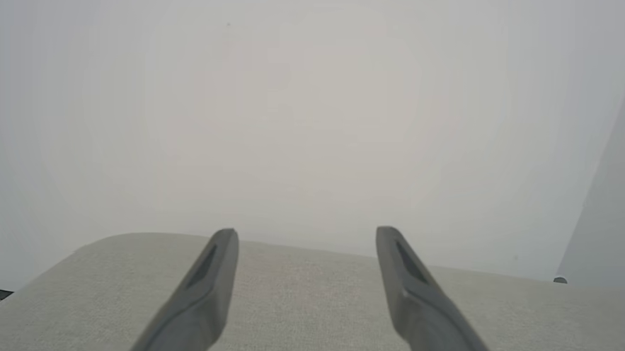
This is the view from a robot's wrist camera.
pixel (97, 122) depth = 0.676 metres.
depth to pixel (168, 228) = 0.747 metres.
pixel (419, 3) z-depth = 0.587 metres.
distance camera to pixel (490, 105) = 0.639 metres.
deeper of pixel (63, 282) and pixel (591, 149) = Pixel (591, 149).
pixel (537, 212) camera depth = 0.706 metres.
